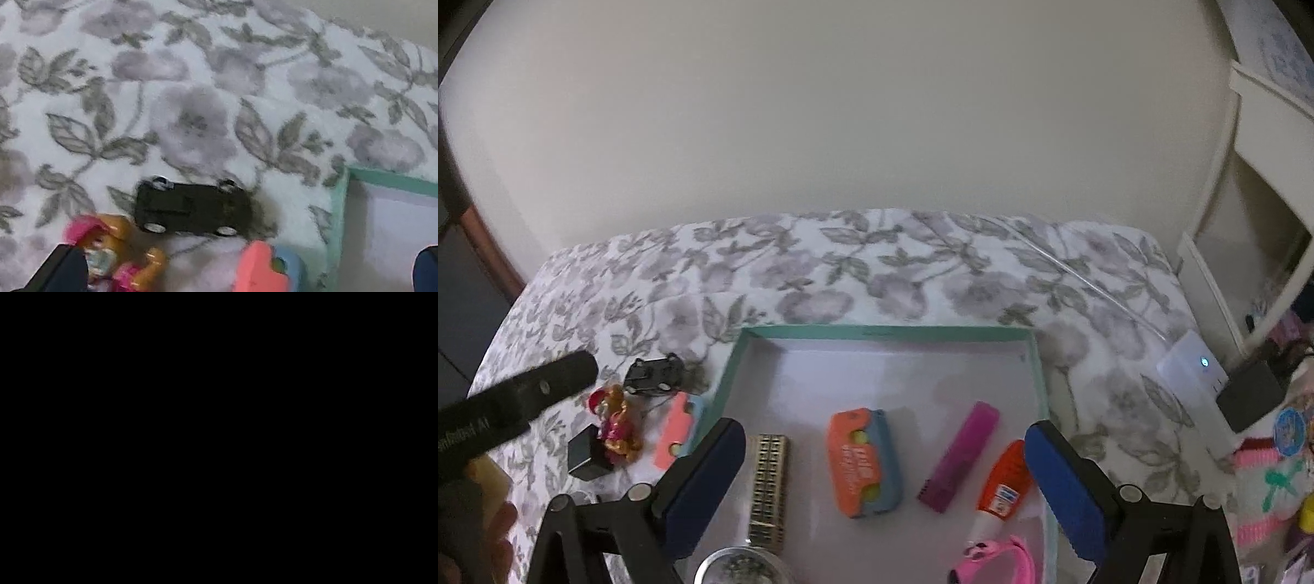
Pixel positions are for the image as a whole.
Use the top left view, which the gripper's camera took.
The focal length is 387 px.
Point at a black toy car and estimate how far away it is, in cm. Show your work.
Position in the image: (194, 208)
Edge pixels: (131, 205), (254, 209)
Apparent span = sqrt((254 - 131)^2 + (209 - 205)^2) = 123 px
Real span ≈ 7.7 cm
Distance from the camera = focal length * real span / apparent span = 387 * 7.7 / 123 = 24.2 cm
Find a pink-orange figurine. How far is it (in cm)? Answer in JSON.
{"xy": [121, 282], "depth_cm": 19.8}
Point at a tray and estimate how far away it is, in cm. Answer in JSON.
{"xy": [329, 272], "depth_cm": 22.5}
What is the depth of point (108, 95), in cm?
28.9
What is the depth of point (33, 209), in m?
0.23
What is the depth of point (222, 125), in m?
0.29
